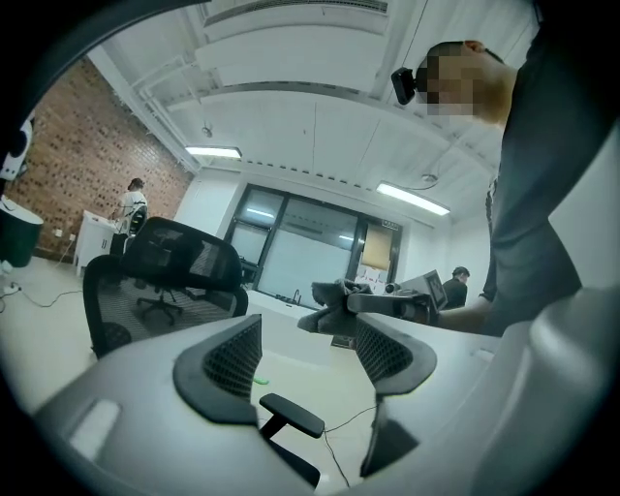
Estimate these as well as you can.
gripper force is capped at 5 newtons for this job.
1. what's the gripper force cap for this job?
5 newtons
2. Would the point located at (335, 293) be farther from the viewpoint than the surface at (295, 241)? Yes or no?
No
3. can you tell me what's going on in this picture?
a fisheye view from a gripper shows an office-like room with a mesh chair, a brick wall, a person leaning in close on the right and two more people in the background.
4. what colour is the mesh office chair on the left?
the mesh chair is black.
5. how far the surface at (246, 170) from the point located at (335, 293)
About 3.40m
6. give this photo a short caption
gripper's view of a busy workspace
